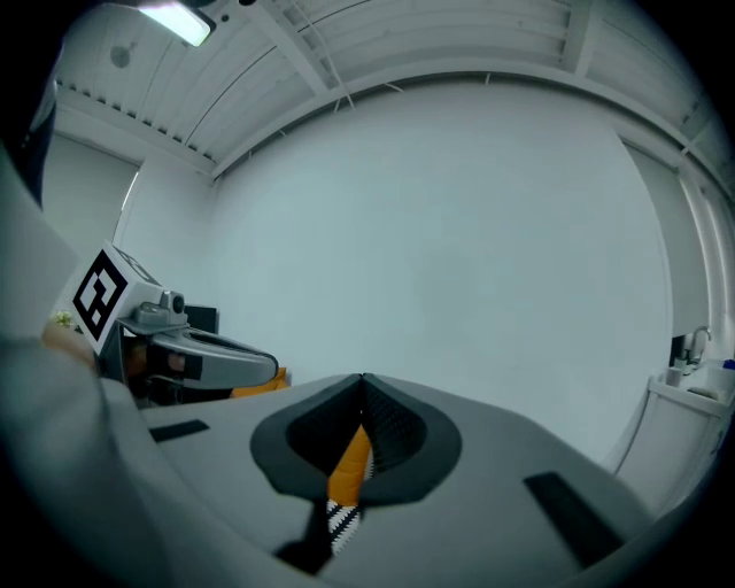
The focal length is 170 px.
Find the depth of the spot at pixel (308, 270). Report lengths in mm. 892mm.
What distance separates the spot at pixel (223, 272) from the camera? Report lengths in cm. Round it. 126cm.
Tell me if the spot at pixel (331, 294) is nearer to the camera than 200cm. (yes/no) Yes.
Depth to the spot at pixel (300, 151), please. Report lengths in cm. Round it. 106cm.
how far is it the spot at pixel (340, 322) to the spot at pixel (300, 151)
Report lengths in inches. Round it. 51in.
